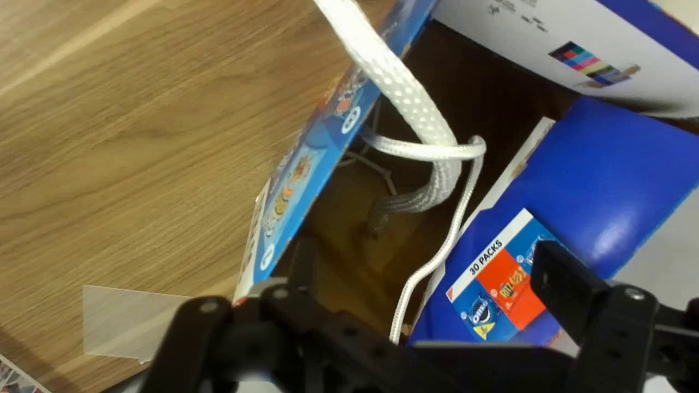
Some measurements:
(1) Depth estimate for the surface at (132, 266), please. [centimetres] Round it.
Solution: 43 cm.
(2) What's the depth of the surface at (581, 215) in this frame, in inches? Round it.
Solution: 9 in.
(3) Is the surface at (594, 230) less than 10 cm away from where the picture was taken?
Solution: No.
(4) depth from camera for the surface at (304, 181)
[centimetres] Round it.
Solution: 22 cm.
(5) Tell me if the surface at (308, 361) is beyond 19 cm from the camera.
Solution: No.
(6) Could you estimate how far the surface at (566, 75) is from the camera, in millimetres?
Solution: 224 mm.
